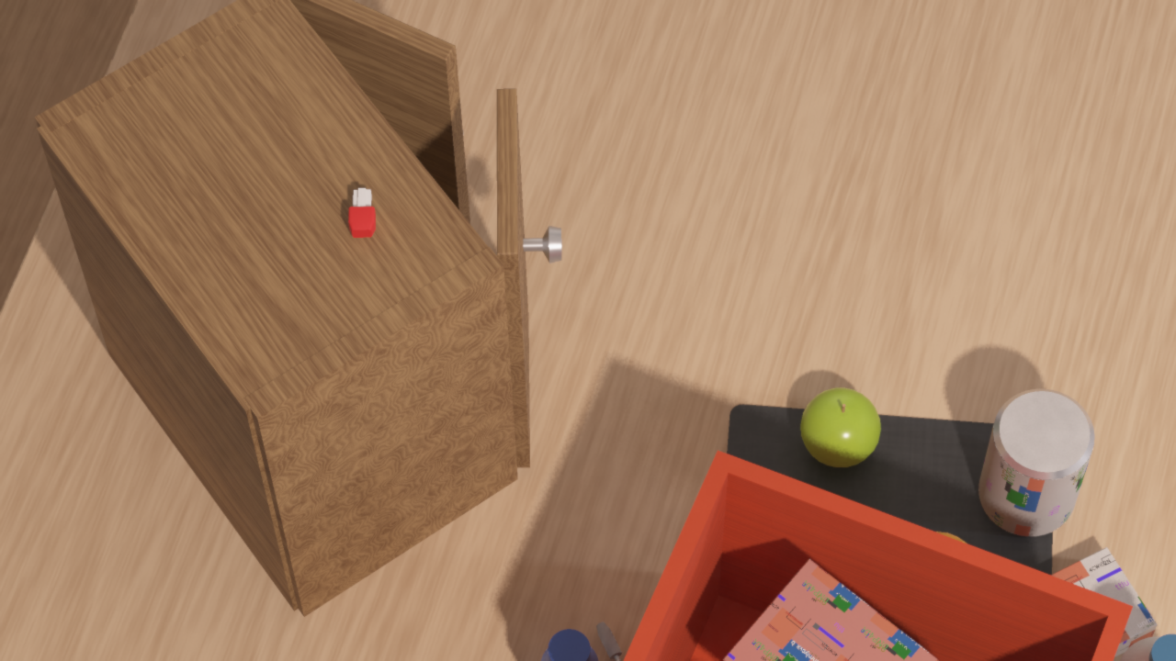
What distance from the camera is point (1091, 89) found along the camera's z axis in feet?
8.190

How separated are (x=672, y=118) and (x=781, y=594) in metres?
0.539

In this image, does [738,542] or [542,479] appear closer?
[738,542]

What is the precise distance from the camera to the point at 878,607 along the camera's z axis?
218.2 cm

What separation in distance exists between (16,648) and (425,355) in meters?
0.437

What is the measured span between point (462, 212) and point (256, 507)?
29.2 centimetres

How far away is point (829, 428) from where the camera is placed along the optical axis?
90.30 inches

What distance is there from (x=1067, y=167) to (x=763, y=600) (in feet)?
1.532

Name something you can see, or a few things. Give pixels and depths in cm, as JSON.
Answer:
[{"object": "can", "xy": [1035, 462], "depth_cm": 221.5}]

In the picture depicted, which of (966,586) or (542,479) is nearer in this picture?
(966,586)

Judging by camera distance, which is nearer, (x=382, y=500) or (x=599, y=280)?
(x=382, y=500)

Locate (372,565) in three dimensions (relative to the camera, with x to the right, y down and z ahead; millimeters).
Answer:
(-162, 176, 2288)

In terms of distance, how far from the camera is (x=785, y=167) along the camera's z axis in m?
2.464

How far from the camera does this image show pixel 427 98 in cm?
217.3

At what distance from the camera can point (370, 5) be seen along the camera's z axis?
8.335ft

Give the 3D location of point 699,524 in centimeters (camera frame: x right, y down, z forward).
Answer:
(7.6, 13.2, 207.4)

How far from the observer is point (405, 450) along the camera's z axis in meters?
2.167

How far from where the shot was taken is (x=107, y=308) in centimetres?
225.8
